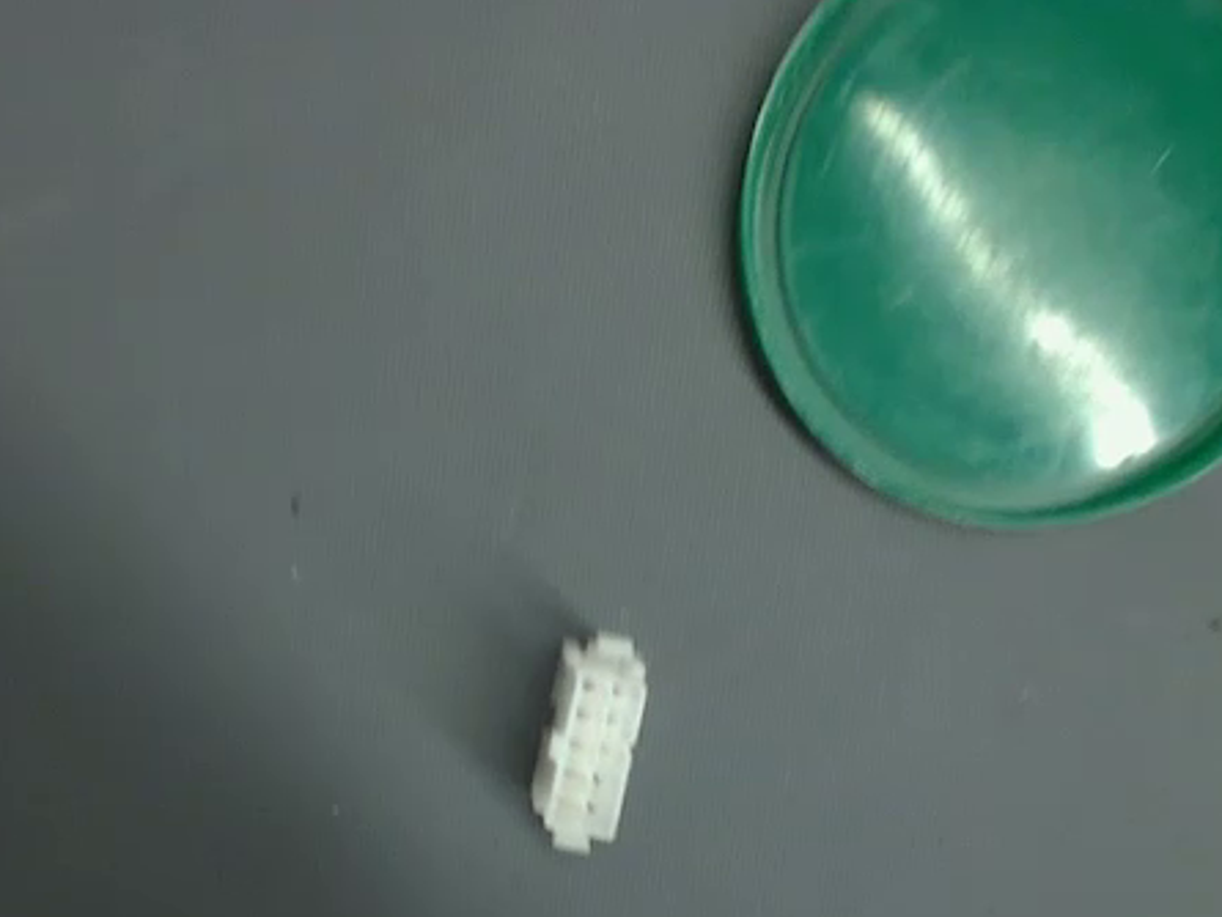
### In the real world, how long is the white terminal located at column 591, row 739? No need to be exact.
The longest visible dimension of the white terminal located at column 591, row 739 is 3 cm.

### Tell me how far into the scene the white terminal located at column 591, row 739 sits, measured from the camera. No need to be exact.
From the viewpoint of this photo, the white terminal located at column 591, row 739 is 23 cm away.

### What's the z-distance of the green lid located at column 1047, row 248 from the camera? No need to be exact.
The distance between the lens and the green lid located at column 1047, row 248 is 24 cm.

